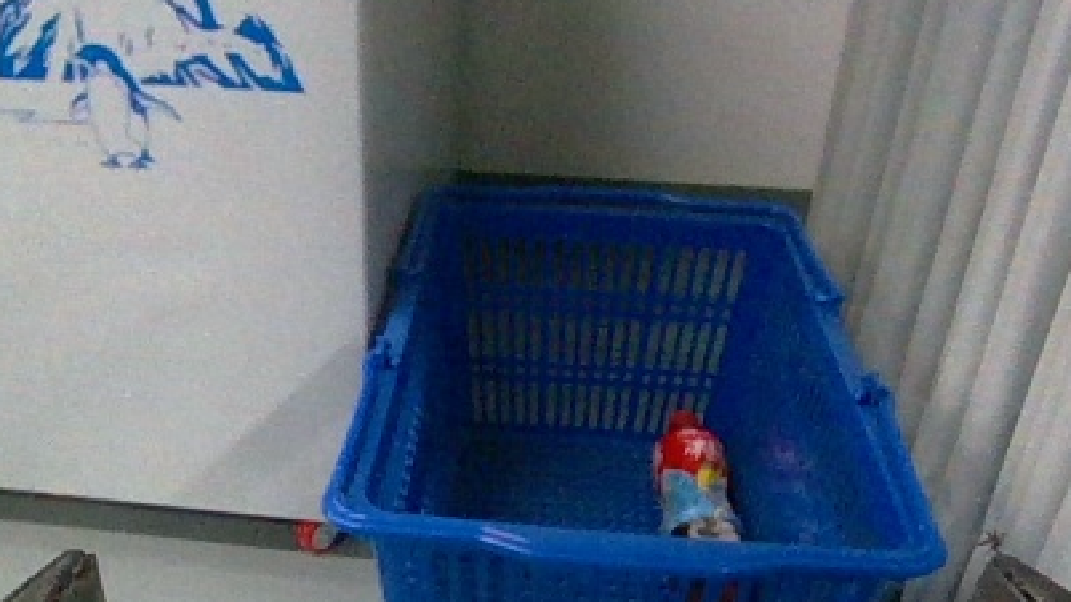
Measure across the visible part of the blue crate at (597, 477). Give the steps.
Physical size: about 32.8 cm
Opposite edges: (342, 452), (930, 510)
Size in pixels = sqrt((930 - 342)^2 + (510 - 452)^2) = 591 px
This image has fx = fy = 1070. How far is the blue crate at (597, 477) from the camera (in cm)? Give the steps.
Distance = focal length * physical size / size in pixels = 1070 * 32.8 / 591 = 59.4 cm
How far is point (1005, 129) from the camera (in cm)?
70.1
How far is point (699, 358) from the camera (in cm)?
97.5
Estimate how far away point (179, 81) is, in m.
0.655
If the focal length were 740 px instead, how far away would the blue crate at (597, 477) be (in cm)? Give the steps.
Distance = focal length * physical size / size in pixels = 740 * 32.8 / 591 = 41.1 cm
